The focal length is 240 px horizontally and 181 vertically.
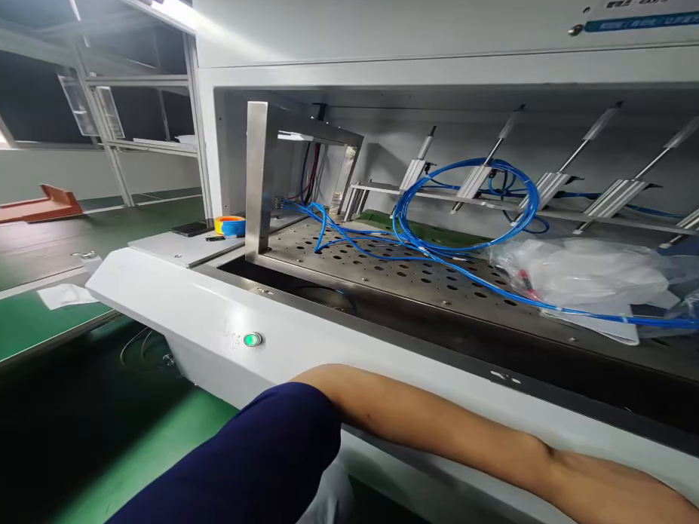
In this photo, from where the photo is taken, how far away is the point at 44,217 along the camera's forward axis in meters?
0.913

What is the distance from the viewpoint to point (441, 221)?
114.3cm

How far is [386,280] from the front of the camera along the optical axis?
535 millimetres

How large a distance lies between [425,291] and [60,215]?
72.05 inches

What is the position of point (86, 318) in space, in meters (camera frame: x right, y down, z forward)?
(-0.727, 0.212, 0.502)

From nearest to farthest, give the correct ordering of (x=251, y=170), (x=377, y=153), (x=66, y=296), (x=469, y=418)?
1. (x=469, y=418)
2. (x=251, y=170)
3. (x=66, y=296)
4. (x=377, y=153)

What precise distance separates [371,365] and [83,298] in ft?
2.709

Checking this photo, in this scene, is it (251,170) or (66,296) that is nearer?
(251,170)

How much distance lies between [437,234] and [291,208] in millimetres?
573

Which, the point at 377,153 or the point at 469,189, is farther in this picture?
the point at 377,153

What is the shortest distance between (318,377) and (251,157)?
47.6 centimetres

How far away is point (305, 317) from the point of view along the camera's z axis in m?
0.408

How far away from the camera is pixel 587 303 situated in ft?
1.670

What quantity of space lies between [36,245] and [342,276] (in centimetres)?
129.6

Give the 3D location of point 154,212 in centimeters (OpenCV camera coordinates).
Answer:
(-144.0, -48.9, 147.7)

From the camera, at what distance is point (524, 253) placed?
2.255 feet

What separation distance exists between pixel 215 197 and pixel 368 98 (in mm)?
652

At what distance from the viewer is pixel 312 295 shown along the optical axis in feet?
3.052

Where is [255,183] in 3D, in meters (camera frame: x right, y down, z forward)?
(-0.179, -0.201, 0.428)

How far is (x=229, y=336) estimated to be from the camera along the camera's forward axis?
0.378 meters

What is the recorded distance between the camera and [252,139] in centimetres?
38.2

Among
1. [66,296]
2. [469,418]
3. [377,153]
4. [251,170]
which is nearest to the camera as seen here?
[469,418]
